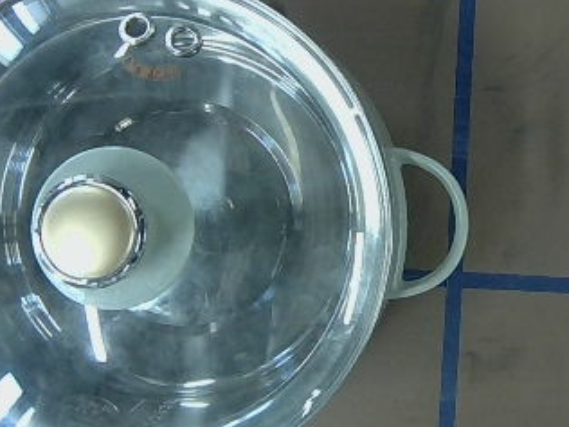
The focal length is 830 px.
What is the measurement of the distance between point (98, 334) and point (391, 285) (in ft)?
0.564

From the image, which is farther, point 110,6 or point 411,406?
point 411,406

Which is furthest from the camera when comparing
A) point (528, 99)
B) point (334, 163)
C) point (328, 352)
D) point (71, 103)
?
point (528, 99)

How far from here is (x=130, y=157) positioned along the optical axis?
14.17 inches

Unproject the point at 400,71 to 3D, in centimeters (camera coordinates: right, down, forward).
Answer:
(7.2, -8.9, 51.0)

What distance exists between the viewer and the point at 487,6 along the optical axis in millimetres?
500

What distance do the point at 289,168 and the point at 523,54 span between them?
16.6 centimetres

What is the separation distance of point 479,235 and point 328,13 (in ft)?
0.549

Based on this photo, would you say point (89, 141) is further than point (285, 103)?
Yes

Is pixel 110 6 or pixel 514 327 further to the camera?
pixel 514 327

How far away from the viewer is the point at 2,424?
0.423 m

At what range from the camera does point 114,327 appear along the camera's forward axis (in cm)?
46.9

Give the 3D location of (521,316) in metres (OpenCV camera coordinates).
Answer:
(0.146, 0.064, 0.506)

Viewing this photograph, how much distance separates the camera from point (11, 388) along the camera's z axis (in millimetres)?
436

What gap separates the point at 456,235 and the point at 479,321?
13.9 centimetres

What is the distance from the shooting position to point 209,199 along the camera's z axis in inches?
17.43

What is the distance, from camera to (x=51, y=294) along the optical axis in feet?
1.548

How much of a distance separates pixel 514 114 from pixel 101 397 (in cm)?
28.5

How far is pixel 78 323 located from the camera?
47.0 centimetres

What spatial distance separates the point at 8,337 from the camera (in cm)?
45.0

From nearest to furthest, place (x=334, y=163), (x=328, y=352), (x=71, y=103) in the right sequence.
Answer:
(x=328, y=352), (x=334, y=163), (x=71, y=103)

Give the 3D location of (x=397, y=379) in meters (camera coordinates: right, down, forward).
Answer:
(0.070, 0.104, 0.520)

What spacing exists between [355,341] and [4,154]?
212mm
